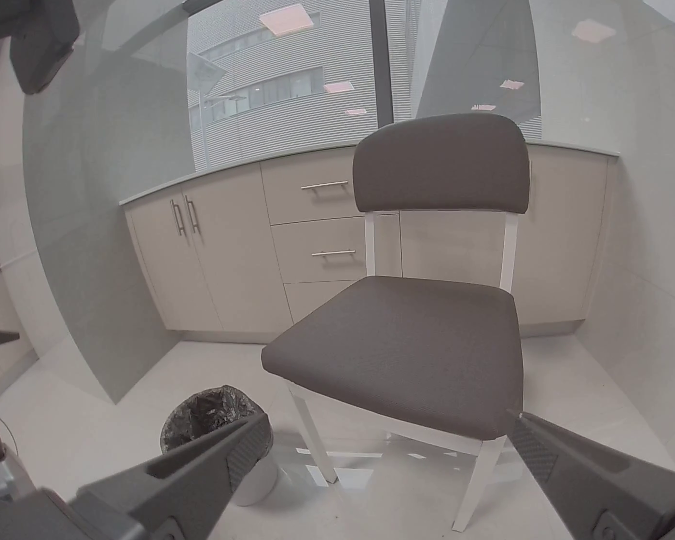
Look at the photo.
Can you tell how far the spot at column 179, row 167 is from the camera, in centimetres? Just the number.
134.6
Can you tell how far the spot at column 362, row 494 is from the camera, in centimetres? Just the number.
46.8
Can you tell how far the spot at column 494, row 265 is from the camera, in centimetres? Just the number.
74.2
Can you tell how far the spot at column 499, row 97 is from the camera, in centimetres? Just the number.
93.1
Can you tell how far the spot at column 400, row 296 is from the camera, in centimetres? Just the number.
47.8
